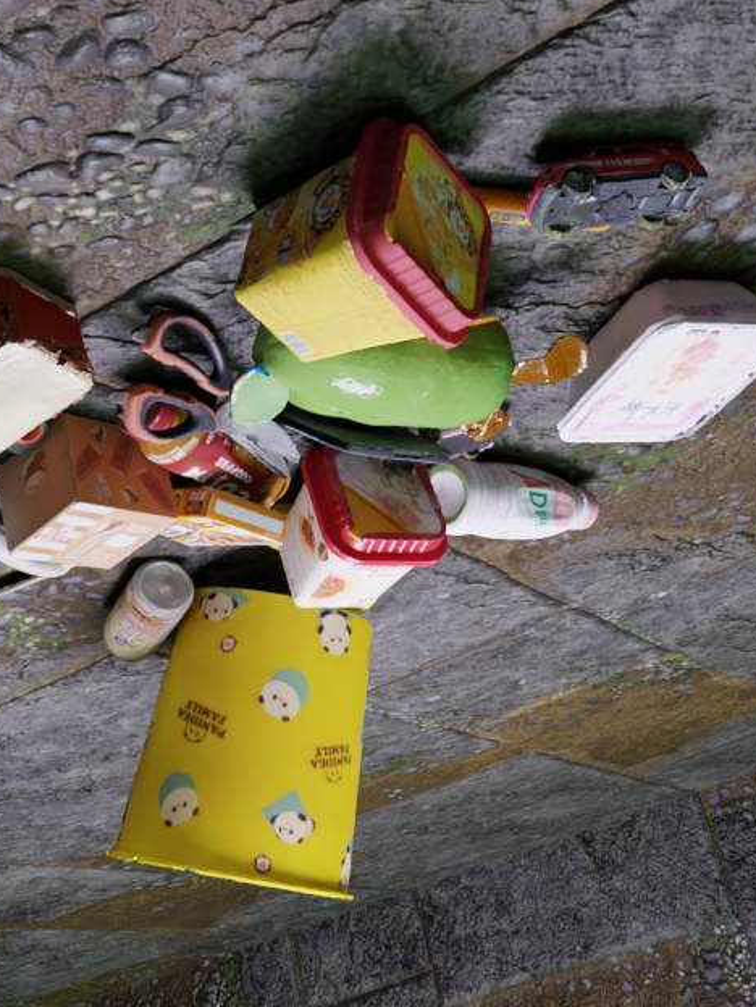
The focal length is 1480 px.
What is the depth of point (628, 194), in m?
0.922
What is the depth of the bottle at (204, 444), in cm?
111.8
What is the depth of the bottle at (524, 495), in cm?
134.5
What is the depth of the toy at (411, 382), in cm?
104.7
